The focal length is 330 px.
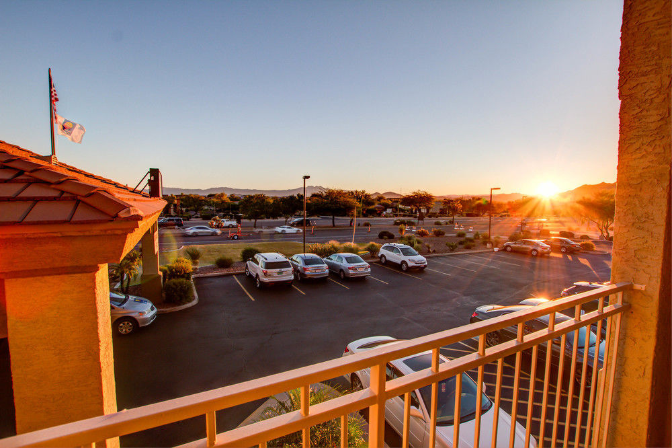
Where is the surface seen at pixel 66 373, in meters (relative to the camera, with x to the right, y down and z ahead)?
(-2.14, 1.19, 2.64)

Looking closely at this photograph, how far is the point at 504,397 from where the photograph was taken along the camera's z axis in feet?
23.1

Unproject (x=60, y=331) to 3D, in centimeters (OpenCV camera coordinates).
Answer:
(-216, 84, 259)

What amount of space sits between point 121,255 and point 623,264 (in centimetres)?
421

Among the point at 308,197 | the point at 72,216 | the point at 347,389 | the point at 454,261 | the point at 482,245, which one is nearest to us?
the point at 72,216

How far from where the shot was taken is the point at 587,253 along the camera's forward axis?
27656mm

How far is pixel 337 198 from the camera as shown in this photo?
2181 inches

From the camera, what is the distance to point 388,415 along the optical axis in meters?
5.83

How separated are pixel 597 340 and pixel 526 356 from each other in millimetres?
8295

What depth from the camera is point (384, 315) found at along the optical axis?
12070 mm

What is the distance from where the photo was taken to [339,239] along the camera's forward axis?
3753 cm

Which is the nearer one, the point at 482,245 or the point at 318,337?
the point at 318,337

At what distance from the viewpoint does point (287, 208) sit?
178ft

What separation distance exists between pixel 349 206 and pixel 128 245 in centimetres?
5179

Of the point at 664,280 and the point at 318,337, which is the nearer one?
the point at 664,280

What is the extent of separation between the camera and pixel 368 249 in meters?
24.5

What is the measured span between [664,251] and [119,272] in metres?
14.3

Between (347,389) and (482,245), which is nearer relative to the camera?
(347,389)

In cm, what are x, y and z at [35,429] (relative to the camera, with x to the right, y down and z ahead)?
(-242, 165, 267)

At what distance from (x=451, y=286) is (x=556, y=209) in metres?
67.7

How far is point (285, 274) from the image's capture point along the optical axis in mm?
15070

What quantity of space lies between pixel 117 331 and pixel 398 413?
8830 mm

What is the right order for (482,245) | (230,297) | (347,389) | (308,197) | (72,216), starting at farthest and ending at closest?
(308,197) > (482,245) > (230,297) > (347,389) > (72,216)
